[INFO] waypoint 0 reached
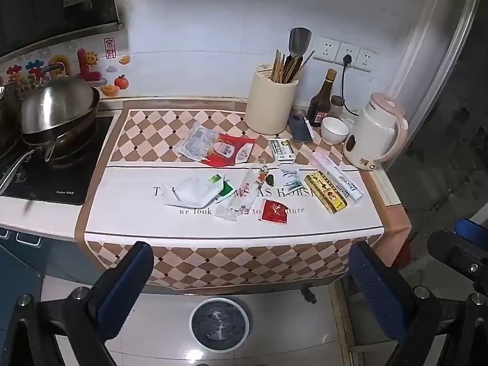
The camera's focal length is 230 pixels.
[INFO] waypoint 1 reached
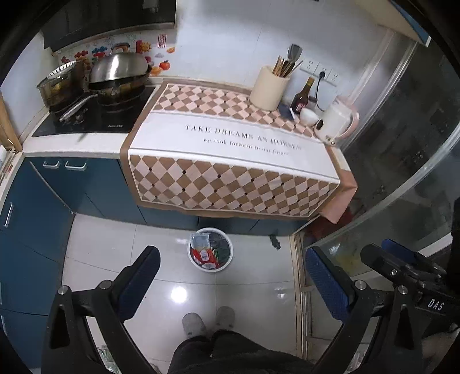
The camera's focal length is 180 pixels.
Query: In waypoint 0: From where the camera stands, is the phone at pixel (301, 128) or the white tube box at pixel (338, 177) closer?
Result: white tube box
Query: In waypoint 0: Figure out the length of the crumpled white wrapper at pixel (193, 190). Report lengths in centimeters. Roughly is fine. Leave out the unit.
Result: 16
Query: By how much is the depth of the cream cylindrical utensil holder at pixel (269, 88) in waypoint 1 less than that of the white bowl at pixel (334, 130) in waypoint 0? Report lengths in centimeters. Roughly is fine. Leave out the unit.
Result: 12
